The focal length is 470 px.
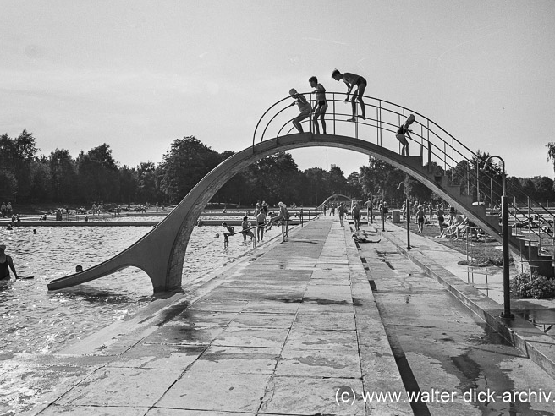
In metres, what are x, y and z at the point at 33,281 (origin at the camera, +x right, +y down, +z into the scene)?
(-7.84, 2.38, 14.85)

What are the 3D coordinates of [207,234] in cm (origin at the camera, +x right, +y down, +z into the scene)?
(-526, 201, 3538)

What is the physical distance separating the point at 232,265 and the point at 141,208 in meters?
63.4

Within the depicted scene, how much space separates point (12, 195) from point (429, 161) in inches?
3168

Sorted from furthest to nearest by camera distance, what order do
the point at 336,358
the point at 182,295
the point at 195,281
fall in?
the point at 195,281
the point at 182,295
the point at 336,358

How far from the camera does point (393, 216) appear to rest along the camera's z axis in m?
46.0

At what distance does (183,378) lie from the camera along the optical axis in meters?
5.38

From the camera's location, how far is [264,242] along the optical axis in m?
26.6

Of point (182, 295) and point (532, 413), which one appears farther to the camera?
point (182, 295)

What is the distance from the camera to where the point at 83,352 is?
6.53 metres

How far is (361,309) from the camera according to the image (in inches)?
355

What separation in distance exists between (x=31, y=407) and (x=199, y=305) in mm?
5085

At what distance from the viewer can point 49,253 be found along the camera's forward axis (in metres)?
23.5

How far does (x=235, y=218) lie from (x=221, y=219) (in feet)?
7.64

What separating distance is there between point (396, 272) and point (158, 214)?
55.4 m

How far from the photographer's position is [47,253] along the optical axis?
23492mm

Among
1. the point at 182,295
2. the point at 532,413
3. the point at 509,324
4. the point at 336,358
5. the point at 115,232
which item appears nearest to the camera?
the point at 532,413

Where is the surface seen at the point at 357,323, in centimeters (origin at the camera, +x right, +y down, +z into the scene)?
(132, 192, 795)

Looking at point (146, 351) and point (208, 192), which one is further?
point (208, 192)

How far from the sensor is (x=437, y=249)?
64.7 feet

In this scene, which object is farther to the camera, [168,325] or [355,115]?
[355,115]

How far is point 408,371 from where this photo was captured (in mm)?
6202

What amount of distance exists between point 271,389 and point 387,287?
26.2 ft
